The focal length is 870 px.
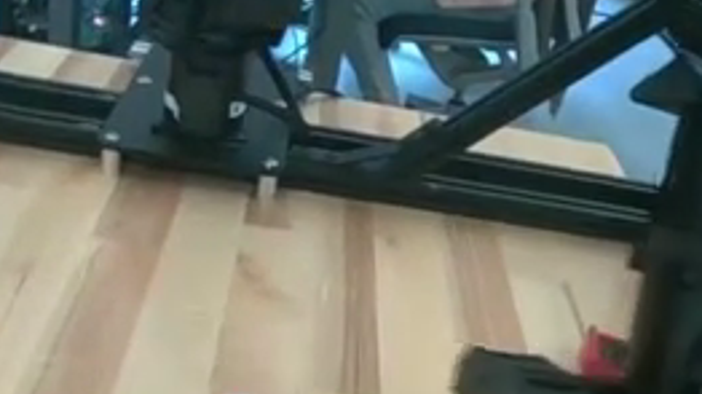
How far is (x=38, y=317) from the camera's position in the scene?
45.8 cm

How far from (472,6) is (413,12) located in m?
0.152

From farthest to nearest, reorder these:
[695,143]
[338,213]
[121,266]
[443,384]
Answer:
1. [338,213]
2. [121,266]
3. [443,384]
4. [695,143]

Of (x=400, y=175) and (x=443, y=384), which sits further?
(x=400, y=175)

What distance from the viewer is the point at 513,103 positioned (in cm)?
59.8

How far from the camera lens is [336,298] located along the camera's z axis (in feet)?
1.702

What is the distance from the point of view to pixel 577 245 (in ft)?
2.072

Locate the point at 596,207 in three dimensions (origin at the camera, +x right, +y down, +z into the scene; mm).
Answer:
(188, 9, 656)

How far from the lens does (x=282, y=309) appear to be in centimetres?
50.1

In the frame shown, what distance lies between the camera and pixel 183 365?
17.45 inches

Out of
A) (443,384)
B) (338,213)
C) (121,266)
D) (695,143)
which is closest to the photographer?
(695,143)

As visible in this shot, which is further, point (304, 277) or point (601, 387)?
point (304, 277)

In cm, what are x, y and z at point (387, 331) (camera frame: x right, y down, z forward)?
(2.1, 7.8, 49.9)

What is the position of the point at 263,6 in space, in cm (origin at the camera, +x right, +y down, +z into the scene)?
(-5.4, -11.9, 56.8)

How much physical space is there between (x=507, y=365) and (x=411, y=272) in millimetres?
258

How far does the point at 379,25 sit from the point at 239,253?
1775mm

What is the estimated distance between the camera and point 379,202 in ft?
2.087

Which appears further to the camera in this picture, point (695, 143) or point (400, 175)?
point (400, 175)

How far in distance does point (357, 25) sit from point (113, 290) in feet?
5.978

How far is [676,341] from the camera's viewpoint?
29.8cm

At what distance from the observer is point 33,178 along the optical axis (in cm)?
58.2

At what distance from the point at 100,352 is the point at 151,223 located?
130mm

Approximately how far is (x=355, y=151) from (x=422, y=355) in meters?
0.206
